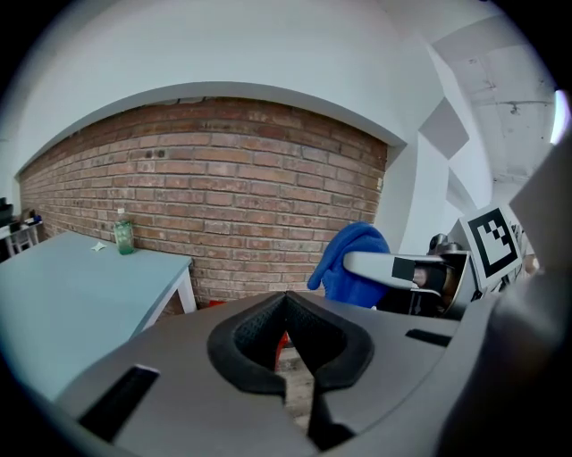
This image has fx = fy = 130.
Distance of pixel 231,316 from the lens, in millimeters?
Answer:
66mm
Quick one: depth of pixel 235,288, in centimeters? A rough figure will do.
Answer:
64cm
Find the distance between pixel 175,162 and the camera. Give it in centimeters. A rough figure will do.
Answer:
44cm
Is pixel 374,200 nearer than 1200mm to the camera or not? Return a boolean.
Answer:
true
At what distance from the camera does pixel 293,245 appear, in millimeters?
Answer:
628mm
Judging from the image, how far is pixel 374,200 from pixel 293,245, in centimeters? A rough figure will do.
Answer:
50cm
